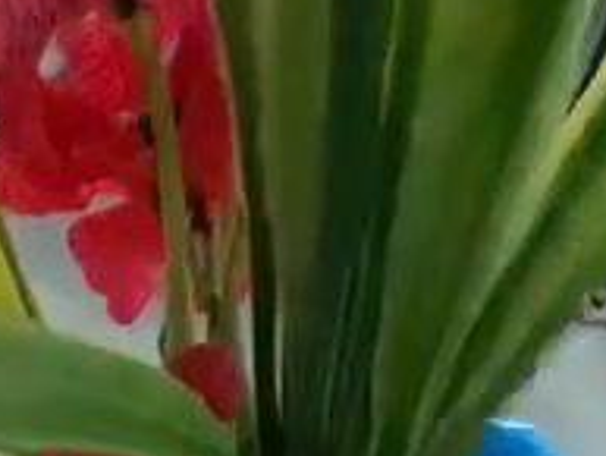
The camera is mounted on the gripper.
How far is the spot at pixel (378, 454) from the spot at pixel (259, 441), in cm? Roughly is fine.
1 cm
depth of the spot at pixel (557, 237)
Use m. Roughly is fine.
0.08 m
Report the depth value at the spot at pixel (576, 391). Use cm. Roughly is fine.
231 cm
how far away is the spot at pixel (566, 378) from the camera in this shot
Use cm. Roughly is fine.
233 cm
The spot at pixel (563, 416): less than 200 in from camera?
yes
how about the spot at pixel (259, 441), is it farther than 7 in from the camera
no
